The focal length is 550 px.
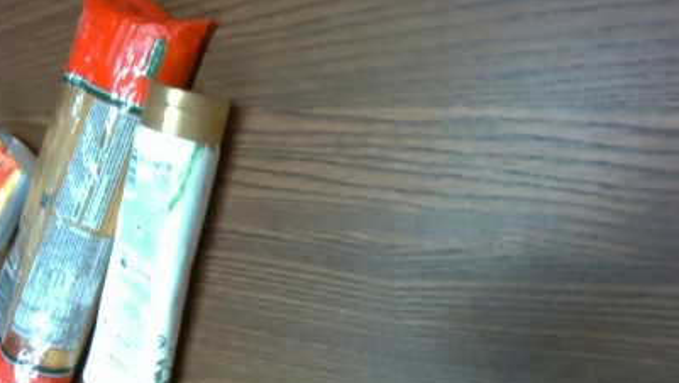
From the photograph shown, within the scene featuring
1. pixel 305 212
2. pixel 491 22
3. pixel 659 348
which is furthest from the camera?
pixel 305 212

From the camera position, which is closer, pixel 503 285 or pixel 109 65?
pixel 503 285

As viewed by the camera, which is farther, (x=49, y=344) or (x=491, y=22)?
(x=49, y=344)

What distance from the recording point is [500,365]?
0.918 feet

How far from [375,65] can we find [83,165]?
18.3cm

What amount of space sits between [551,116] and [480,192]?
4.9cm

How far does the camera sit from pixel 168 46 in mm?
318

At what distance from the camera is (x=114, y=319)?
0.33m

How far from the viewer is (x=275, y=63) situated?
1.068 feet

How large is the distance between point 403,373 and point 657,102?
0.582ft

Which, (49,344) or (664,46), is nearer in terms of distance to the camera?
(664,46)

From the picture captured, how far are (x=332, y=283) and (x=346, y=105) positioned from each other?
0.327ft

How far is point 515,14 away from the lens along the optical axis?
11.24 inches

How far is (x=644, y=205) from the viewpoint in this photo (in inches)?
10.40

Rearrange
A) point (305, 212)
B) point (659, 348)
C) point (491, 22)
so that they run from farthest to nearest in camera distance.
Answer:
point (305, 212), point (491, 22), point (659, 348)

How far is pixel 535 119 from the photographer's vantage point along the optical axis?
0.28 m

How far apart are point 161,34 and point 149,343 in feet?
0.60

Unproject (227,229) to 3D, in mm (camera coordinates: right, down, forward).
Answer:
(-69, 23, 331)

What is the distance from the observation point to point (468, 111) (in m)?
0.29

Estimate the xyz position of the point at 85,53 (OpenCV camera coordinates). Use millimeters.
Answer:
(-155, -84, 323)

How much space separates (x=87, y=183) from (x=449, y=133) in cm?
21.4

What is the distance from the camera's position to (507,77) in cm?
28.5

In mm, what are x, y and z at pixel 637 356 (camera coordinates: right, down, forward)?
(136, 76, 262)
